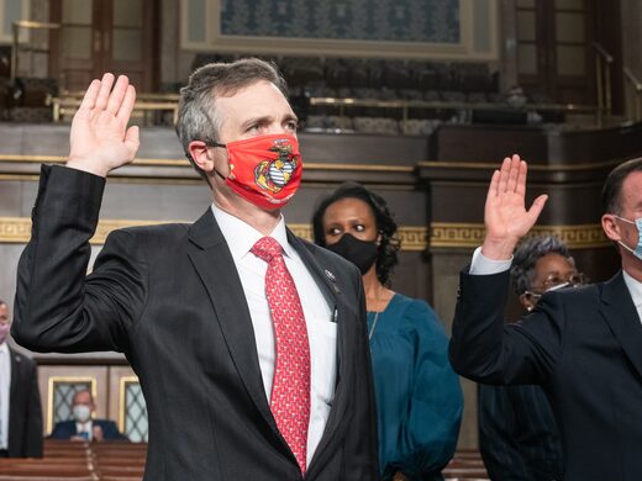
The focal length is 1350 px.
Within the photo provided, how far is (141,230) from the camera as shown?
7.03 ft

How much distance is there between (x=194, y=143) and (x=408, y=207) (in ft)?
22.9

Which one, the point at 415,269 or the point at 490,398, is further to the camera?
the point at 415,269

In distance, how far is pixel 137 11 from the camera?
12403mm

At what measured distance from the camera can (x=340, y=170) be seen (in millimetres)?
9028

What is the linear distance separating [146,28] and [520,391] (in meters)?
9.70

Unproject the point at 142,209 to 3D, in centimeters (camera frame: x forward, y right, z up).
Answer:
(888, -118, 21)

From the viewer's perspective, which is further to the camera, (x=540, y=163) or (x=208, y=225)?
(x=540, y=163)

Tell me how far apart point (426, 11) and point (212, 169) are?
1017cm

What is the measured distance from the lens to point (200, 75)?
7.22 feet

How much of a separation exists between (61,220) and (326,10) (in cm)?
1030

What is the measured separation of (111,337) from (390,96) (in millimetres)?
9006

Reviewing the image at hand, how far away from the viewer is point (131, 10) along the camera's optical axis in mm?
12401

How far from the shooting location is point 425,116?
10.8 m

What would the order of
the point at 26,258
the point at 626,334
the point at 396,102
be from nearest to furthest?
the point at 26,258
the point at 626,334
the point at 396,102

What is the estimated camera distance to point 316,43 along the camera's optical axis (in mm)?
11872

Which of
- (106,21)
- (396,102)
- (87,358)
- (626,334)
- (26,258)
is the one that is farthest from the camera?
(106,21)

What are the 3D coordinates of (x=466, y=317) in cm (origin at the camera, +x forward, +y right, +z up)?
(245, 26, -14)

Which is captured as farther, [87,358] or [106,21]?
[106,21]

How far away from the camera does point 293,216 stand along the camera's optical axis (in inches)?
352

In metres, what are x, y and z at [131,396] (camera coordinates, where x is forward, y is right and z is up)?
(8.89, -1.25, -1.03)

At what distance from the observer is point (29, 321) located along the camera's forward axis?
6.18 feet

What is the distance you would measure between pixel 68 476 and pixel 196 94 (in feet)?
6.68
